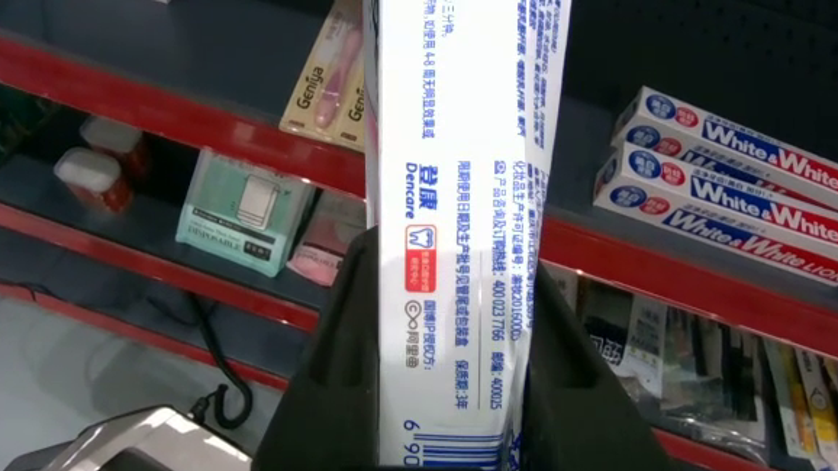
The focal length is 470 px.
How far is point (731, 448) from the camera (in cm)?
72.2
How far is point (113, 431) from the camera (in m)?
0.928
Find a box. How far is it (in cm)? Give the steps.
Position in the image: (677, 196)
Opposite edges: (722, 247), (743, 184)
Apparent size = √((743 - 722)² + (247 - 184)²) = 66 px
Real size ≈ 5.1 cm
Depth = focal length · real size / apparent size = 470 · 5.1 / 66 = 36.3 cm
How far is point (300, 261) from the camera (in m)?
0.763
